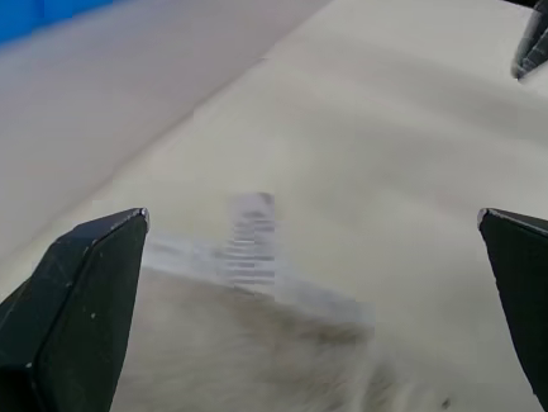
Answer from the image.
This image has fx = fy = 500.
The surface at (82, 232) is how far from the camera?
approx. 3.2 inches
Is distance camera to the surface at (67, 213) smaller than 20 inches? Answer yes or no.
yes
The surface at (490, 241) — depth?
approx. 4.0 inches
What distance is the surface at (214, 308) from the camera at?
approx. 8.4 inches
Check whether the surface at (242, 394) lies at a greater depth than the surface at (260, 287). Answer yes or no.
no
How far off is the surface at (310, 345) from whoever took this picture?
approx. 8.0 inches
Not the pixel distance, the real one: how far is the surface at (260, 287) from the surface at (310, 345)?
approx. 1.4 inches
